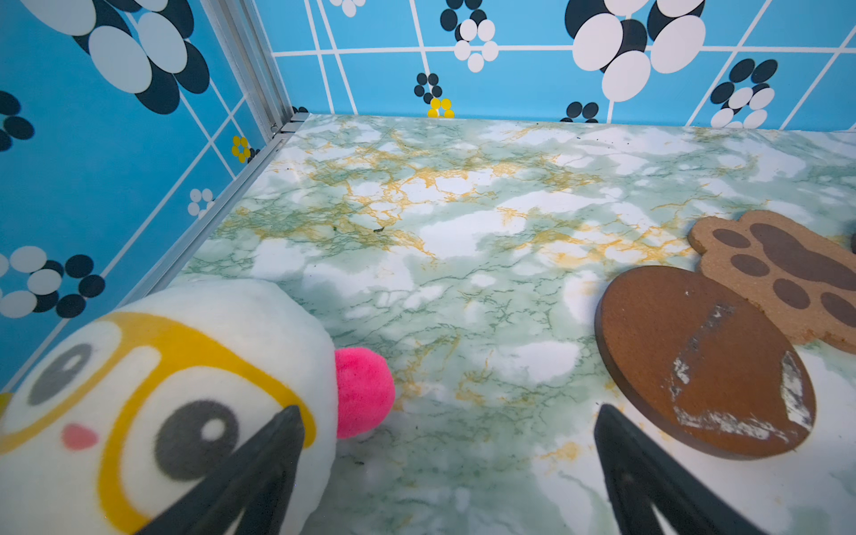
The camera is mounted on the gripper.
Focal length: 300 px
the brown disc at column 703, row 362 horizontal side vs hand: right
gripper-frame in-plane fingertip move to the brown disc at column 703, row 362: right 16 centimeters; down 5 centimeters
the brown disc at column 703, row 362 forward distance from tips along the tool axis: 7 centimeters
